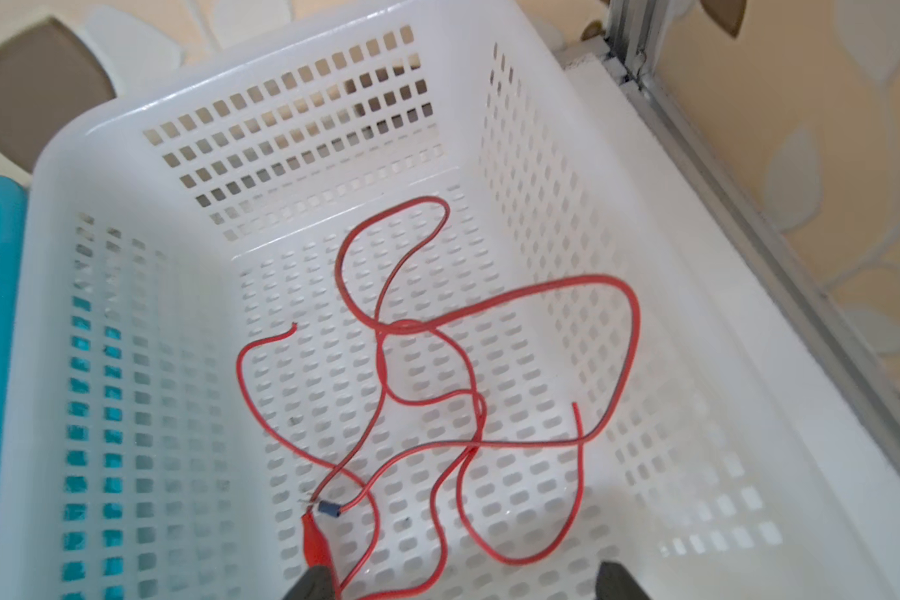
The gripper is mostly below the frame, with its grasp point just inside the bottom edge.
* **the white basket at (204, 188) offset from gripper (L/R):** left: 16.8 cm
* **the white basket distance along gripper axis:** 23.1 cm
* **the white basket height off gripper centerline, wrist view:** up: 4.6 cm
